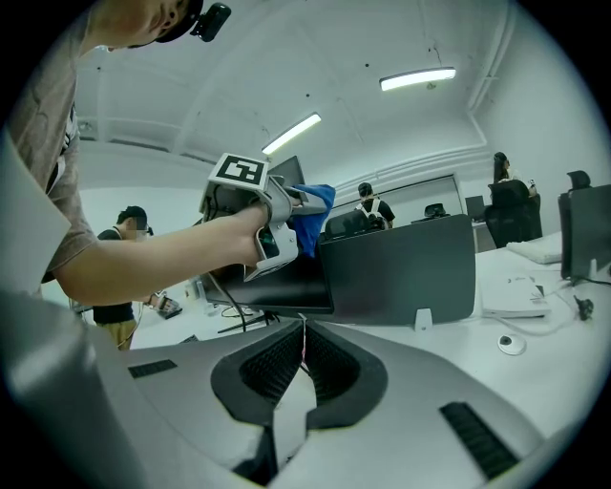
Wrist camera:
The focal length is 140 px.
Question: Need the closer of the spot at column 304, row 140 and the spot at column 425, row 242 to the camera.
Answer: The spot at column 425, row 242

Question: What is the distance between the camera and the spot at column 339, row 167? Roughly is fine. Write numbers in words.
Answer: Three hundred centimetres

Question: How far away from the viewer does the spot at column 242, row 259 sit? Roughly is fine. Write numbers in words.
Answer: Fifteen centimetres

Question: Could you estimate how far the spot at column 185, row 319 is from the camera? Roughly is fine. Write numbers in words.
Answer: Sixty-five centimetres

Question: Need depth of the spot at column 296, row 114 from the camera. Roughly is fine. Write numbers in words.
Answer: Two hundred seven centimetres

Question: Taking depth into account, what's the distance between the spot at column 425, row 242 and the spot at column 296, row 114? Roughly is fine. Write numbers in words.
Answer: Three hundred five centimetres

